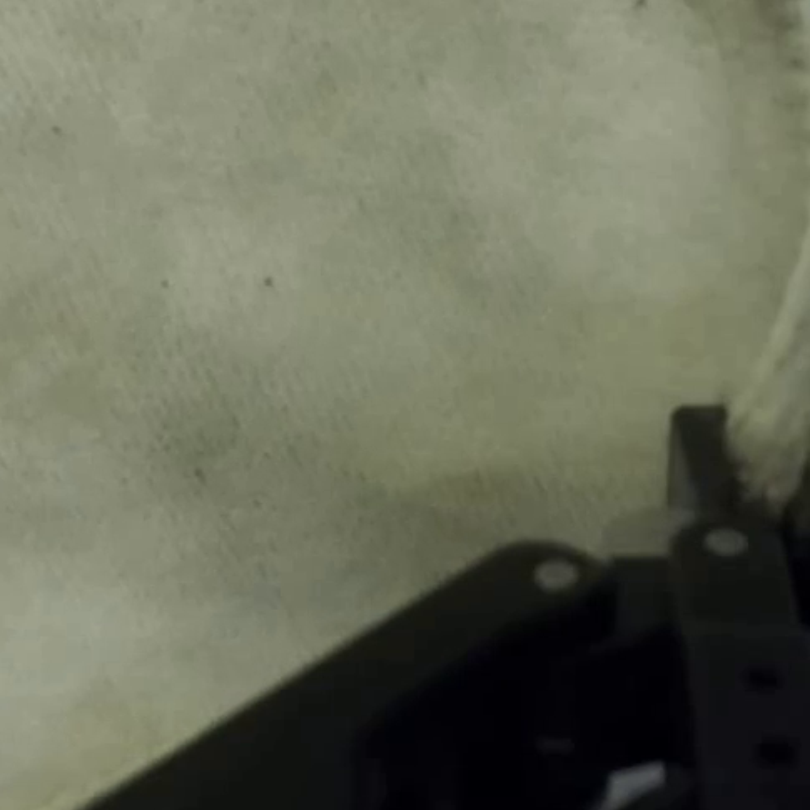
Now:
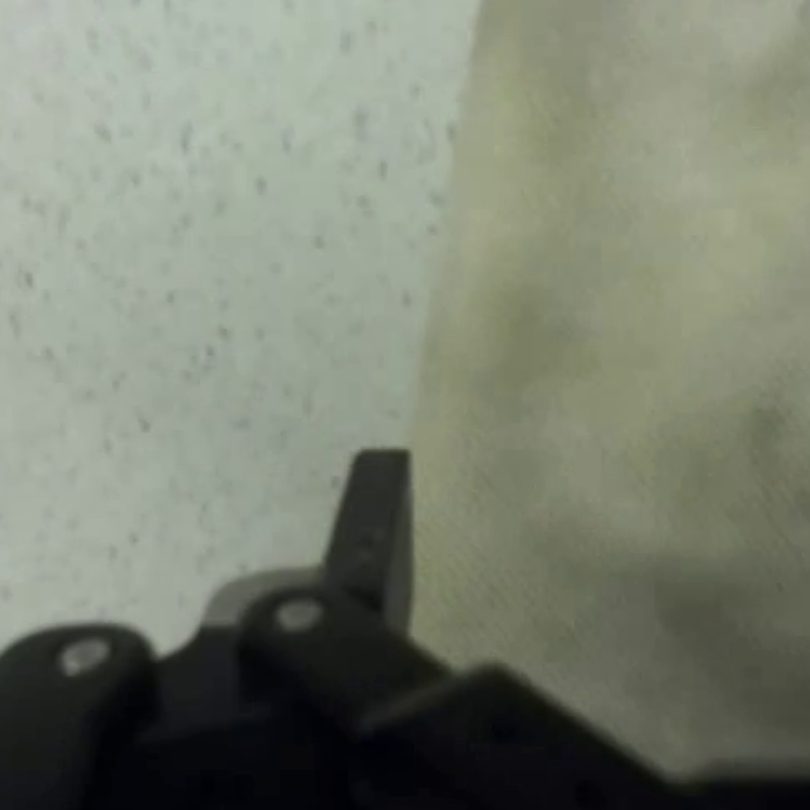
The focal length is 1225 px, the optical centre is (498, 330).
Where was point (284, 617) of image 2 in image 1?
on the gripper
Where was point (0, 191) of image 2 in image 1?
out of view
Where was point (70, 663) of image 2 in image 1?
on the gripper
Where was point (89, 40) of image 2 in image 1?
out of view
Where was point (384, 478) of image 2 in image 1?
on the gripper
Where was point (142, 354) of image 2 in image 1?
out of view
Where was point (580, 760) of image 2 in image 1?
on the gripper
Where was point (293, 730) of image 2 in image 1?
on the gripper
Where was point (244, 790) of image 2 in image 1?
on the gripper
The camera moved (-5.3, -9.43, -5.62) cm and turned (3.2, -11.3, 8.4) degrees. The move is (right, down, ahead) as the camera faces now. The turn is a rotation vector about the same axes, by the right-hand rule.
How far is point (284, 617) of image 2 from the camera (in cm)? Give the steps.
Same point in image 1: it moves with the camera, so can't triangulate
Estimated depth ≈ 11.4 cm
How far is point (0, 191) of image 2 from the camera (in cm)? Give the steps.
Same point in image 1: out of view, so can't triangulate
Estimated depth ≈ 23.6 cm
